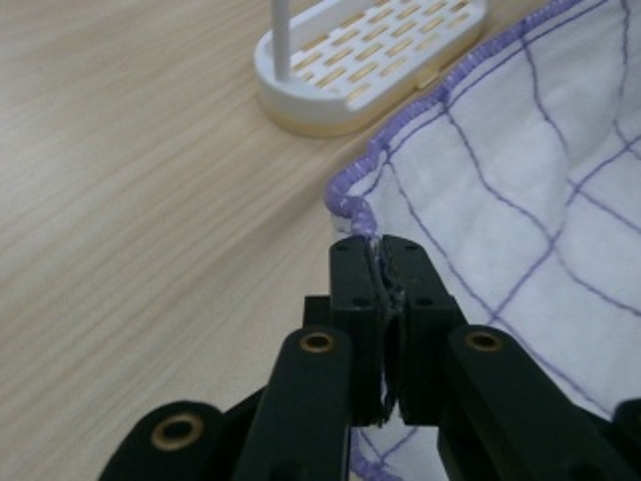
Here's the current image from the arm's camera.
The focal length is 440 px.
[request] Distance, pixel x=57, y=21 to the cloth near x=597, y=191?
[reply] Best guess: 0.322 meters.
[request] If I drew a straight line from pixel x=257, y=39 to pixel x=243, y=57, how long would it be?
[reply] Just about 0.019 meters.
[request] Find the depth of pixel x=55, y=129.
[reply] 0.223 meters.
